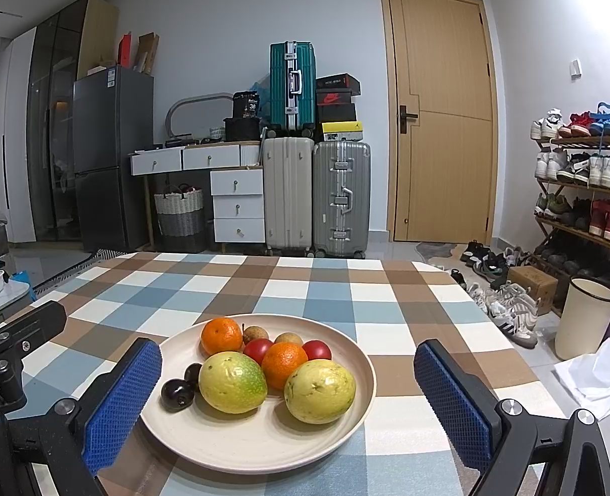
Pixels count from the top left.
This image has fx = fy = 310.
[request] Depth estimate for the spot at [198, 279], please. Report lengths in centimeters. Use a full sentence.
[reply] Relative to the camera, the spot at [198, 279] sits at a depth of 49.1 cm.
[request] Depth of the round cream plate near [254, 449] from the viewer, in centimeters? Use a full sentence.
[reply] The camera is separated from the round cream plate near [254, 449] by 17.8 cm.
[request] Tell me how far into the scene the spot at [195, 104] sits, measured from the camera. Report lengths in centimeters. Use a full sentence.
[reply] The distance from the camera to the spot at [195, 104] is 227.2 cm.
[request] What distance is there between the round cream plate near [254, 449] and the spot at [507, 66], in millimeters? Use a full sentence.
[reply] distance from the round cream plate near [254, 449] to the spot at [507, 66] is roughly 3291 mm
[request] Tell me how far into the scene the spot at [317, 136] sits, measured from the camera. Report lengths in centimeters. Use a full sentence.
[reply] The range from the camera to the spot at [317, 136] is 199.6 cm.
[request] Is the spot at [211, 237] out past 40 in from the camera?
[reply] yes
